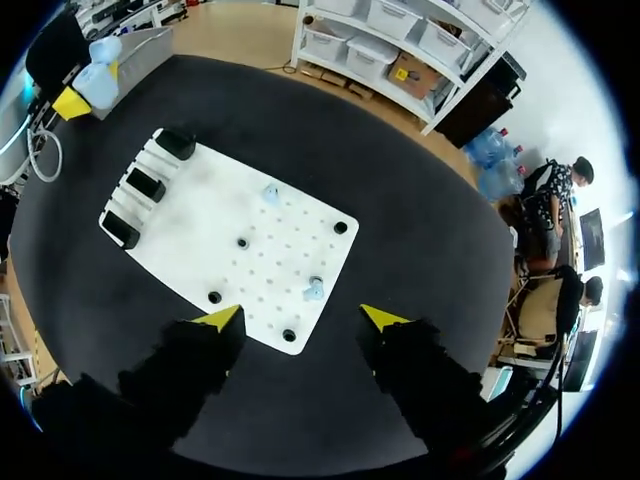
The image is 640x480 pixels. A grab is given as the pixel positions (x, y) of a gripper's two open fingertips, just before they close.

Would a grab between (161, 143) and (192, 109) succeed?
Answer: No

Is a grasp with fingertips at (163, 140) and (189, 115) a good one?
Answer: No

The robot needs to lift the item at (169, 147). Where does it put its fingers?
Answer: [[158, 165], [195, 131]]

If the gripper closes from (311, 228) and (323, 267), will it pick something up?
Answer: No

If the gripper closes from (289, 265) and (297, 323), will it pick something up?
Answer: No

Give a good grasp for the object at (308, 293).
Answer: [[306, 274], [310, 310]]

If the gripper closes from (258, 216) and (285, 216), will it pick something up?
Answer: No

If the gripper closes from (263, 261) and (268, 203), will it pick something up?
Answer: No

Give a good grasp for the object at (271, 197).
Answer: [[254, 199], [287, 199]]

